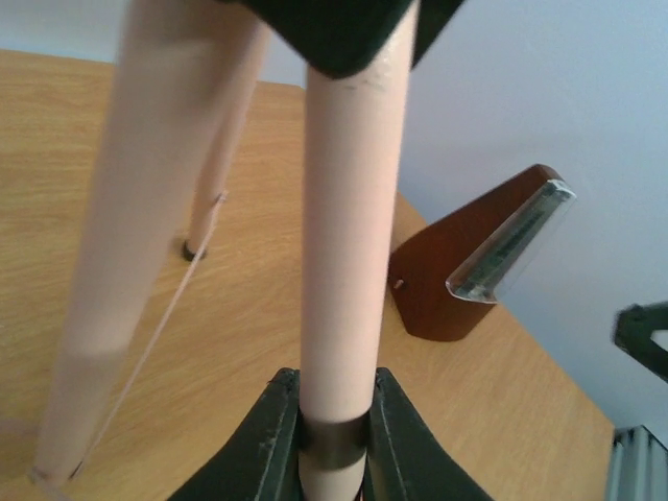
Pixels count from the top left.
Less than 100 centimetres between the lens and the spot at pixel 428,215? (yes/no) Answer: yes
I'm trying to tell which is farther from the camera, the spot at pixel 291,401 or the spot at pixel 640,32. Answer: The more distant is the spot at pixel 640,32.
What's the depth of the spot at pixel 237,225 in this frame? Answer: I'd say 40.6 centimetres.
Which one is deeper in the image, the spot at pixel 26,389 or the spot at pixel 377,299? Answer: The spot at pixel 26,389 is deeper.
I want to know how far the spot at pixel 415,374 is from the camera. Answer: Roughly 39.8 centimetres.
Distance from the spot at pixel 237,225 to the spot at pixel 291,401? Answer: 34.5 centimetres or so.
